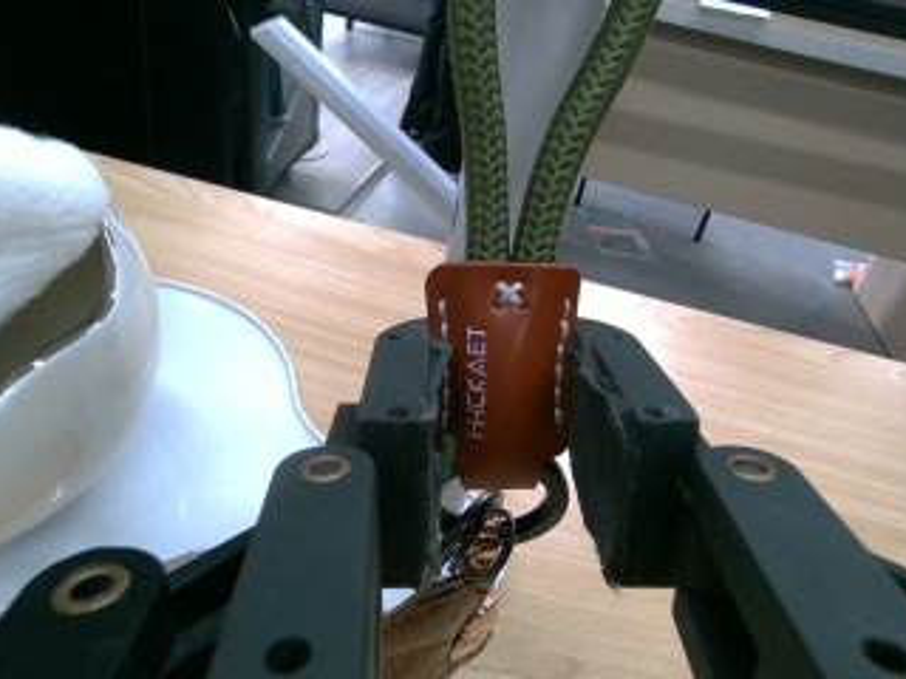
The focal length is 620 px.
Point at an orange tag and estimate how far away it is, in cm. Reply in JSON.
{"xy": [499, 304], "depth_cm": 9.0}
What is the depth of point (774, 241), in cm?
212.3
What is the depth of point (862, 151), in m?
1.26
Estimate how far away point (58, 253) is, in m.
0.14
